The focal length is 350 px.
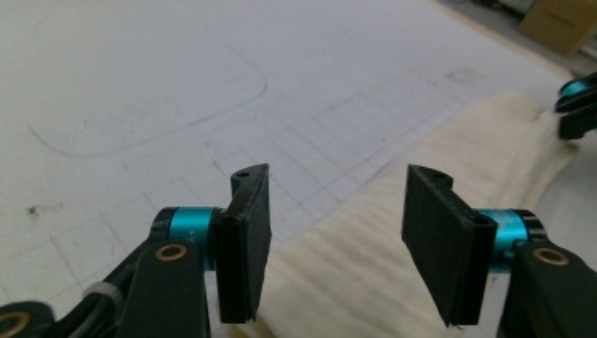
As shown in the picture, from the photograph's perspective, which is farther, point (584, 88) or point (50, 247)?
point (584, 88)

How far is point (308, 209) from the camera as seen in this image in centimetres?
17.9

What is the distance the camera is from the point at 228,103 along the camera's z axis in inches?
8.81

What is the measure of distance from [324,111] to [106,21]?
6.93 inches

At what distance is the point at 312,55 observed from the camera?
0.294 m

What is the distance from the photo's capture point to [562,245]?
7.97 inches

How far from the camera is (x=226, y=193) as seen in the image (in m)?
0.174

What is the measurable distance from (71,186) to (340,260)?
12.7 centimetres

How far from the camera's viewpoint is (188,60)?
0.813 feet

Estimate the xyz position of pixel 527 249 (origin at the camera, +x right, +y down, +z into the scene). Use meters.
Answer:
(0.045, 0.016, 0.067)

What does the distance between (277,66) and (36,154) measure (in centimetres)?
16.7

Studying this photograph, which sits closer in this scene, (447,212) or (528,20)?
(447,212)

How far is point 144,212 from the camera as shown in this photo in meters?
0.157

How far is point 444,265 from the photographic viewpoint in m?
0.078

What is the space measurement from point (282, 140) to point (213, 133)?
0.041 m

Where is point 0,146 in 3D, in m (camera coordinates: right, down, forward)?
(-0.140, -0.011, 0.164)

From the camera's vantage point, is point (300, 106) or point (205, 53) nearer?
point (300, 106)

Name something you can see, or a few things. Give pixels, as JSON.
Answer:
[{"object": "cloth", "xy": [484, 135]}]
